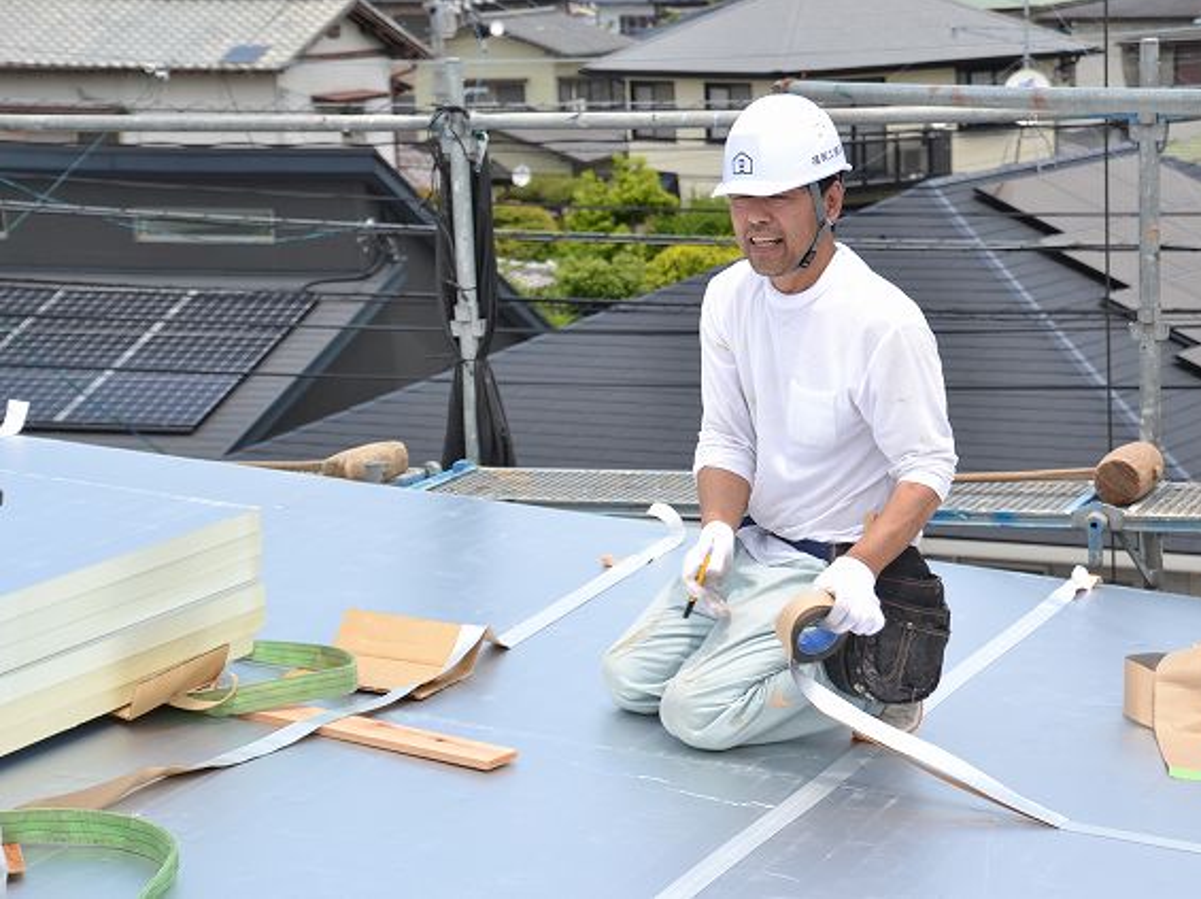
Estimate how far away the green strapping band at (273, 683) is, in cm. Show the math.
Edges: (190, 695), (356, 669)
Real span ≈ 32.0 cm
Apparent span = √((356 − 190)² + (695 − 669)²) = 168 px
Focal length ≈ 2070 px
Distance from the camera = focal length × real span ÷ apparent span = 2070 × 32.0 ÷ 168 = 394.3 cm
